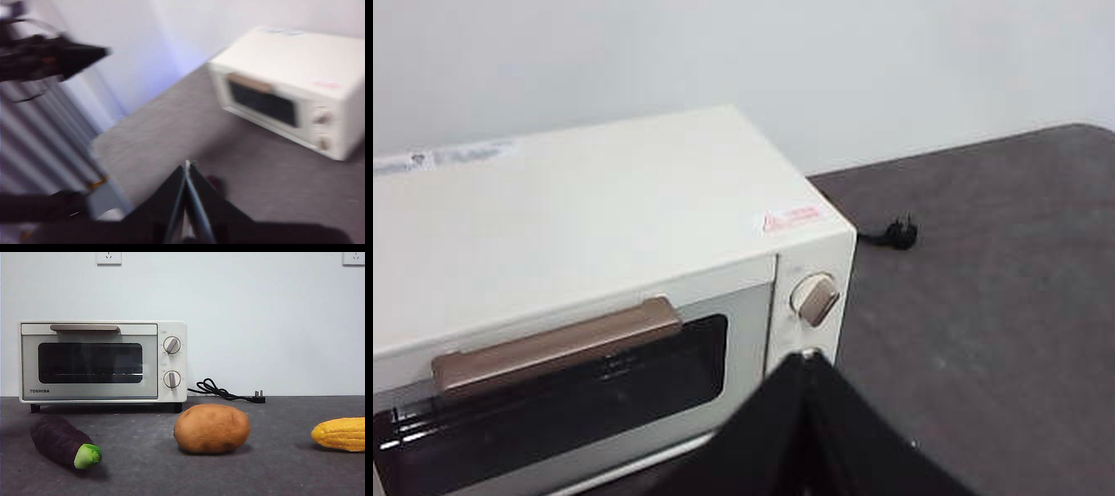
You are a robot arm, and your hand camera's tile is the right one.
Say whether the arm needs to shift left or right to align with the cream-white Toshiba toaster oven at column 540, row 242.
left
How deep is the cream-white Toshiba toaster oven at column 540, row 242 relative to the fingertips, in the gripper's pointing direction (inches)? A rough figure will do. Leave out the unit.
14
